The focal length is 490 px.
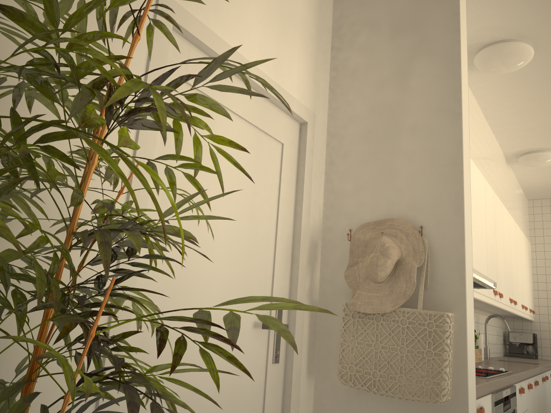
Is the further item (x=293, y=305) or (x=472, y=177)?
(x=472, y=177)

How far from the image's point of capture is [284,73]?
2009 mm

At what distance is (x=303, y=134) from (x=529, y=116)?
274 cm

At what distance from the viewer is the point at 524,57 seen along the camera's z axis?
3.03m

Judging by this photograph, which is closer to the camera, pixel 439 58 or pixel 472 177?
pixel 439 58

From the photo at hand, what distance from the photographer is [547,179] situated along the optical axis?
5502 mm

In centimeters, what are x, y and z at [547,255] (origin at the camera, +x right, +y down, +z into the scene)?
(336, 61, 607)

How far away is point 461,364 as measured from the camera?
1752 mm

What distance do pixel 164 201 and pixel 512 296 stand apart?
13.5 feet

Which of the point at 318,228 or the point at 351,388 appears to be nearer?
the point at 351,388

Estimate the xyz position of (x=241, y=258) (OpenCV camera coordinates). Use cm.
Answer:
(-12, 18, 174)

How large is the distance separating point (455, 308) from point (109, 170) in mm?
1400

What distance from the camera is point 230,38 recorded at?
171cm

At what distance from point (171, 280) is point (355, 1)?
5.53ft

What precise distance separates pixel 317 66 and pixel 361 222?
76 cm

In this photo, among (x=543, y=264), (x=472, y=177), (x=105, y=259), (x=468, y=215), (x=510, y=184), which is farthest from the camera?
(x=543, y=264)

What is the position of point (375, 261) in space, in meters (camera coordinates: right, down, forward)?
(0.38, 0.21, 1.88)

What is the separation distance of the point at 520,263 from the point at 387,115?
12.7ft

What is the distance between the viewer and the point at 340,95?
230cm

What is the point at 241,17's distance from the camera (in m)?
1.78

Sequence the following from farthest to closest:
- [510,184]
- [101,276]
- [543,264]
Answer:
[543,264] > [510,184] > [101,276]

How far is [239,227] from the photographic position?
5.71ft

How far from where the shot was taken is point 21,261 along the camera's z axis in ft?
3.40
